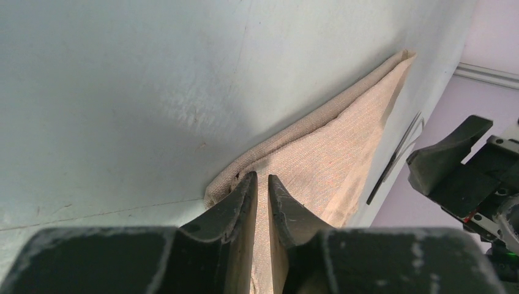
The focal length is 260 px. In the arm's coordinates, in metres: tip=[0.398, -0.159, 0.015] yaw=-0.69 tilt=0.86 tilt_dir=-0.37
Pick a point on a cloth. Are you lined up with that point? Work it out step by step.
Cloth: at (317, 153)
Going straight down, the gripper lands at: (253, 176)
Offset right in the image ≈ 0.068 m
Offset up in the image ≈ -0.021 m, after correcting for the viewing angle (in raw pixels, the point is above the landing spot)
Image right, in the arm's axes = (cos(yaw), sin(yaw)) = (cos(-0.69), sin(-0.69)) = (0.771, -0.637)
Image up, in the arm's axes = (-sin(yaw), cos(yaw)) = (0.637, 0.771)
Move = offset right × image right + offset up × image up = 0.068 × (0.771, -0.637) + (-0.021) × (0.637, 0.771) = (0.039, -0.060) m
New position = tip + move = (0.398, -0.159) + (0.039, -0.060) = (0.437, -0.219) m
Length of the move = √(0.039² + (-0.060)²) = 0.072 m
Lined up (within 0.02 m)? 0.072 ≥ 0.02, so no
